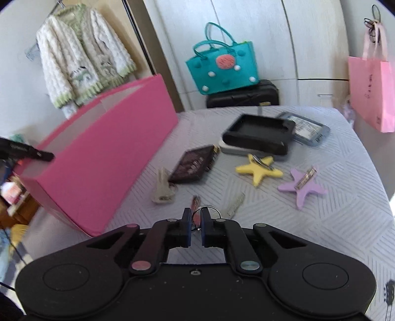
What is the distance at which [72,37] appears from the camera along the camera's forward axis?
2.141 ft

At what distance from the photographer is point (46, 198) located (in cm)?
15.9

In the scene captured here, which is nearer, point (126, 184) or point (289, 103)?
point (126, 184)

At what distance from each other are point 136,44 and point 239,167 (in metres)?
1.198

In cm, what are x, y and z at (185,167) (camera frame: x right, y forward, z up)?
(-1.2, 24.3, 0.5)

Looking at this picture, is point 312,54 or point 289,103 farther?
point 289,103

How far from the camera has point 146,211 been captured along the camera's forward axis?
21.6cm

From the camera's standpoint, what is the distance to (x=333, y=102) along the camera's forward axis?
0.800 metres

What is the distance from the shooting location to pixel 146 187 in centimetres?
25.0

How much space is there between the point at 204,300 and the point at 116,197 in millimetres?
217

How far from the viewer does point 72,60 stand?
70.8cm

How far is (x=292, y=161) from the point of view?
20.3 cm

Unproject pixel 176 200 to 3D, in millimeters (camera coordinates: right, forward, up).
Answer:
(-21, 216, -34)

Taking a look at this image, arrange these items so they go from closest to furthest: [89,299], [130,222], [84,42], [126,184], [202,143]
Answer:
1. [89,299]
2. [130,222]
3. [126,184]
4. [202,143]
5. [84,42]

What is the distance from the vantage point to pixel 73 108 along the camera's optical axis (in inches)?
32.78

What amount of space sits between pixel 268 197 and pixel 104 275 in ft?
0.556

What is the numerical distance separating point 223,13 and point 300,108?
771 millimetres
